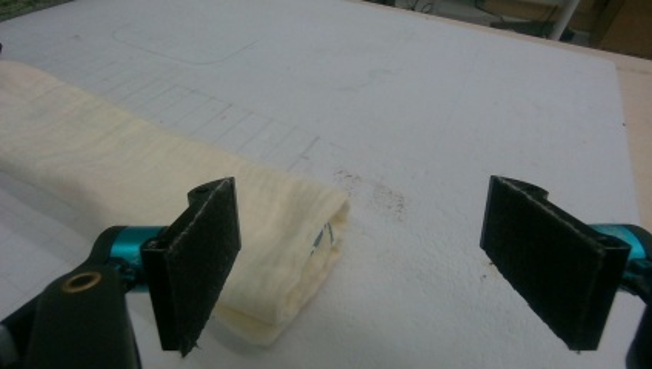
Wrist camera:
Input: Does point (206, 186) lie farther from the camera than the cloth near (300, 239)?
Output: no
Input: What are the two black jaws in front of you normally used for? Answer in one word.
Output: Gripping
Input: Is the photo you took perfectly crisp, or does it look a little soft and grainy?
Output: It looks a little soft and grainy.
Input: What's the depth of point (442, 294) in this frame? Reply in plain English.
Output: Its depth is about 6.2 in.
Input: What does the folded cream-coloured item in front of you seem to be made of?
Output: It seems to be made of soft woven fabric.
